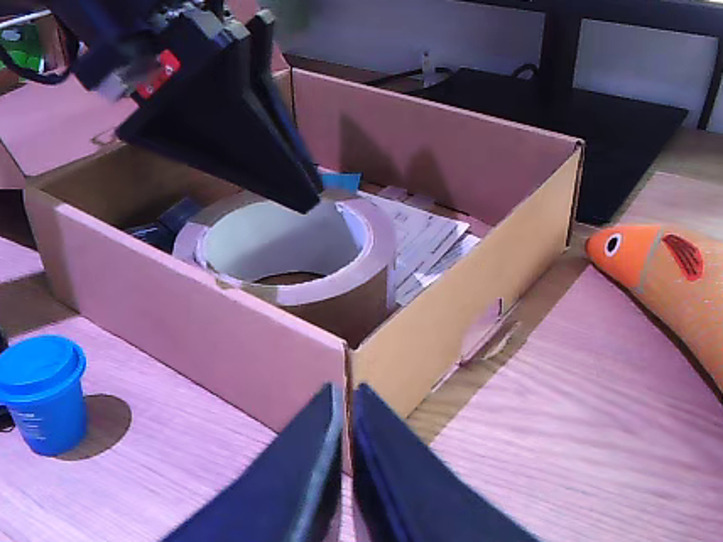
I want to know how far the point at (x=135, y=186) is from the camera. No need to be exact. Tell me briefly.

Somewhere near 432 mm.

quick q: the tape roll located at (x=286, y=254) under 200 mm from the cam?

no

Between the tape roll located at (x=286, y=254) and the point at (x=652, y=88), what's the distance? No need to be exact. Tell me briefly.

It's about 342 mm.

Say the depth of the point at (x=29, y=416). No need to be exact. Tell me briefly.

The point at (x=29, y=416) sits about 305 mm away.

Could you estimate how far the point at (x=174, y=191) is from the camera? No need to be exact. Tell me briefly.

About 459 mm from the camera.

